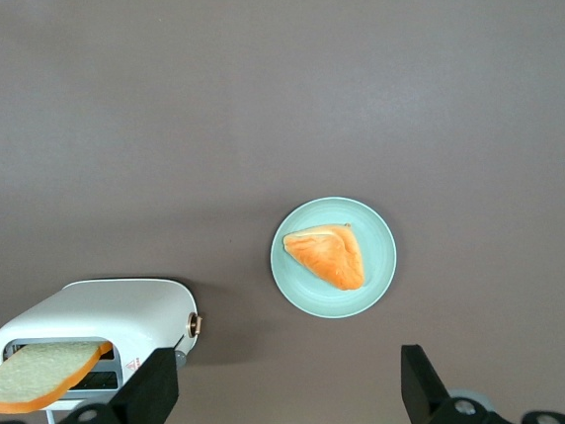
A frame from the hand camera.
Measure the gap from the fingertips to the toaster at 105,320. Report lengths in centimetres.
About 43.1 cm.

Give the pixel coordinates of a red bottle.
I can't see the red bottle here.

